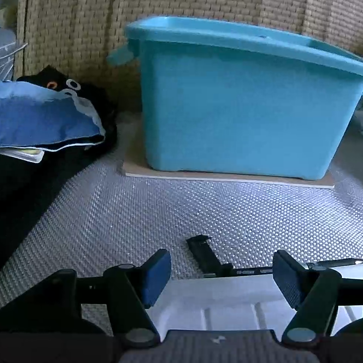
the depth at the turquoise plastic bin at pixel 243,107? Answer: around 24.7 cm
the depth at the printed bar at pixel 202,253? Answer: around 21.1 cm
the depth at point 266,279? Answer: around 17.1 cm
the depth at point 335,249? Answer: around 21.6 cm
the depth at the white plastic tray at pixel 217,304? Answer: around 15.9 cm
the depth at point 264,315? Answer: around 15.2 cm
